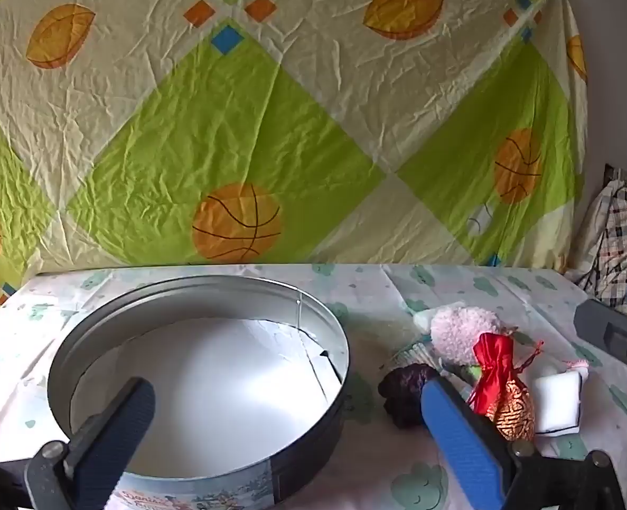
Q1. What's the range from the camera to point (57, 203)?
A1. Approximately 16.8 in.

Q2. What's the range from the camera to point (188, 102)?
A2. Approximately 16.3 in.

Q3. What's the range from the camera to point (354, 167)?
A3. Approximately 19.7 in.

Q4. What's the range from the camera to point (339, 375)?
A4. Approximately 11.2 in.

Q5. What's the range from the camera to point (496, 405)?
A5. Approximately 8.2 in.

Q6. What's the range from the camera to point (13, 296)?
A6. Approximately 16.0 in.

